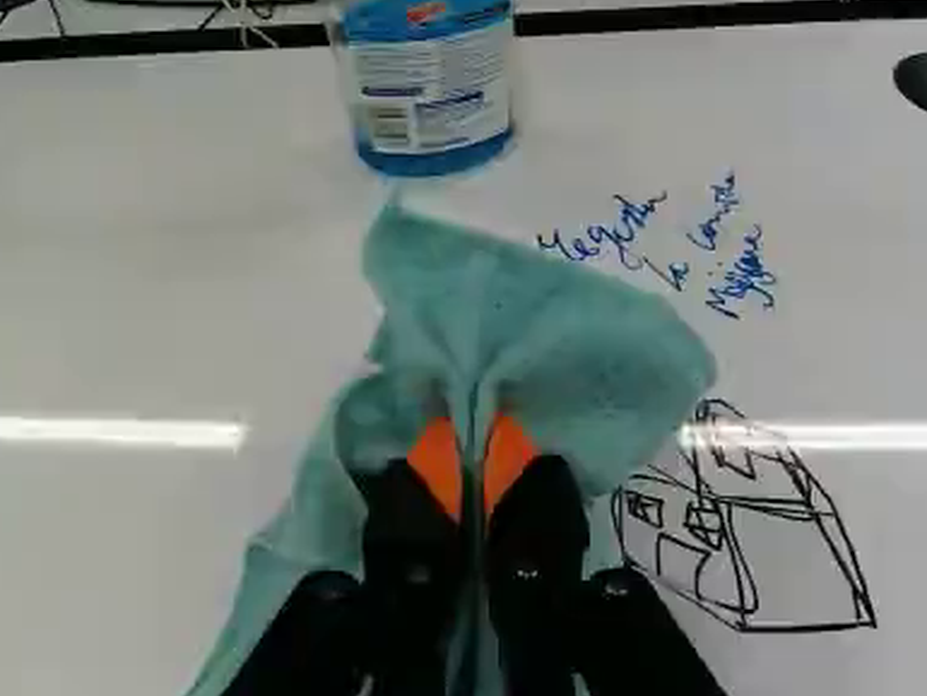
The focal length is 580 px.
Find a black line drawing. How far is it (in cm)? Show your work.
Pixel: (771, 564)
Edges: (620, 538), (851, 538)
Span in the image = 851 - 620 = 231 px
Real span ≈ 10.2 cm
Depth = focal length × real span / span in the image = 580 × 10.2 / 231 = 25.6 cm
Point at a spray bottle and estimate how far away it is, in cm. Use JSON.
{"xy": [424, 80], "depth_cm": 33.7}
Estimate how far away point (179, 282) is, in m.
0.353
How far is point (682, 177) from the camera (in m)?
0.386
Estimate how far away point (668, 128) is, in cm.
41.4
